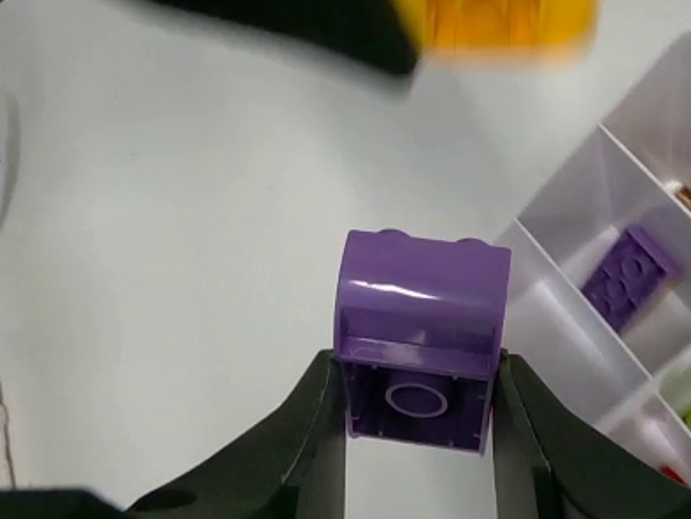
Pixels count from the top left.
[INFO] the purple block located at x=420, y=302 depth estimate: 5 inches
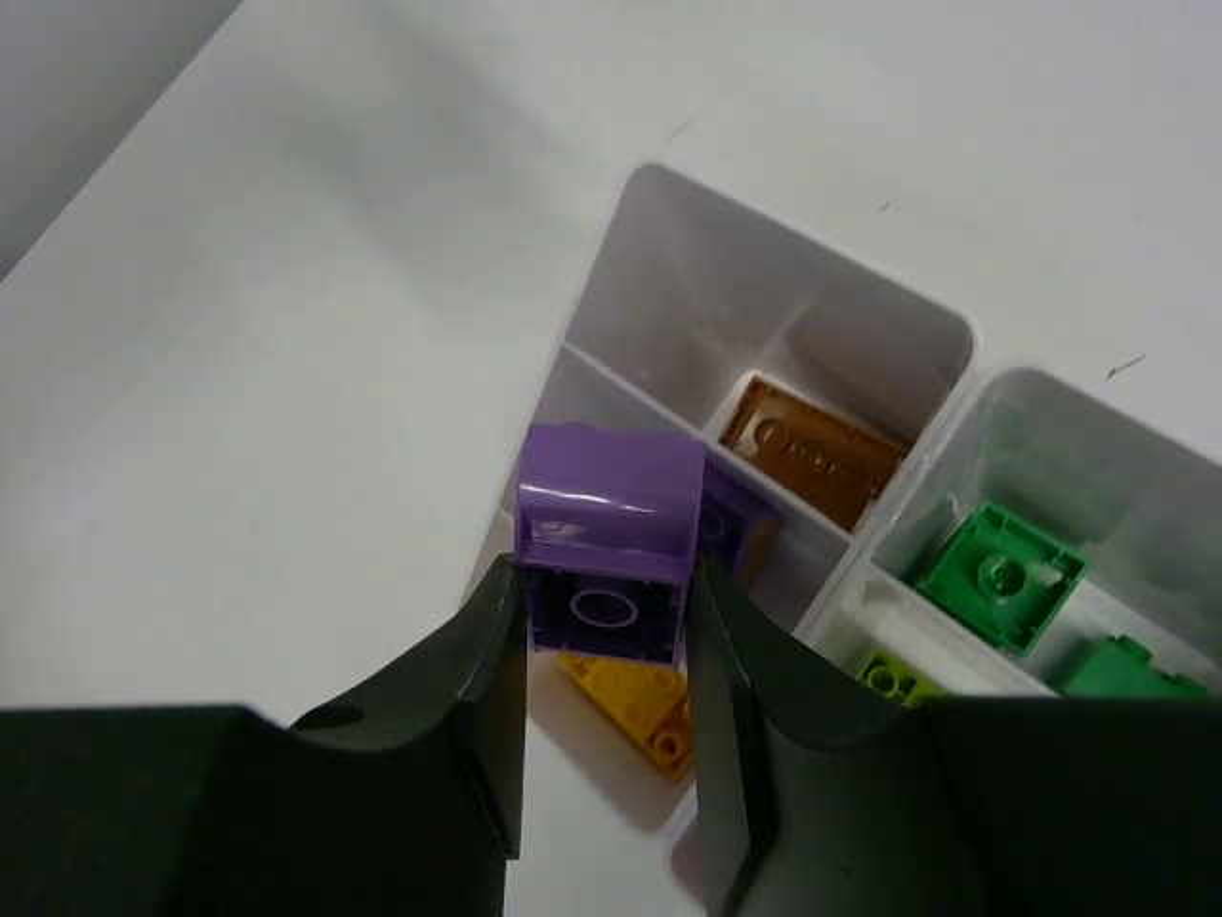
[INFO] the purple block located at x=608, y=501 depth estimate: 5 inches
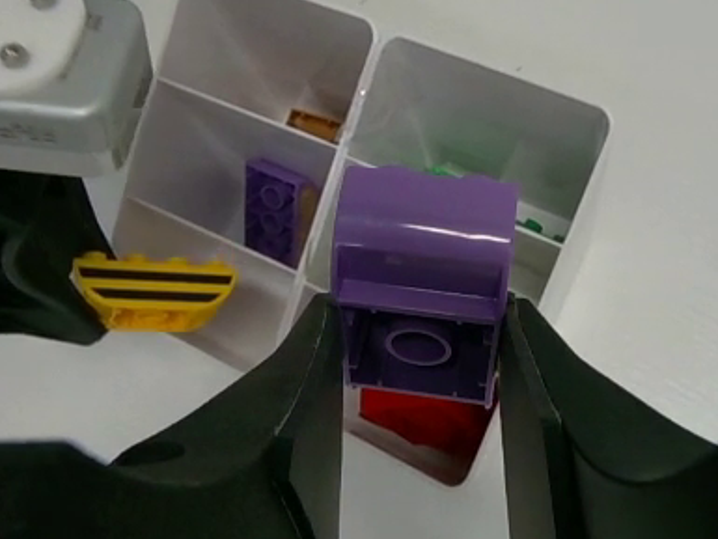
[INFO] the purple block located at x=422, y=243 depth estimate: 5 inches
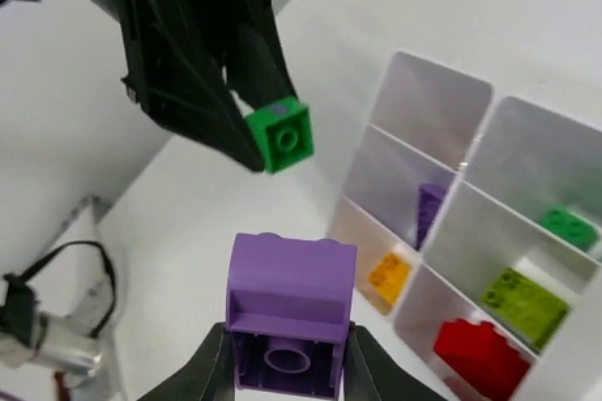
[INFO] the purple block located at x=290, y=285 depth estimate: 5 inches
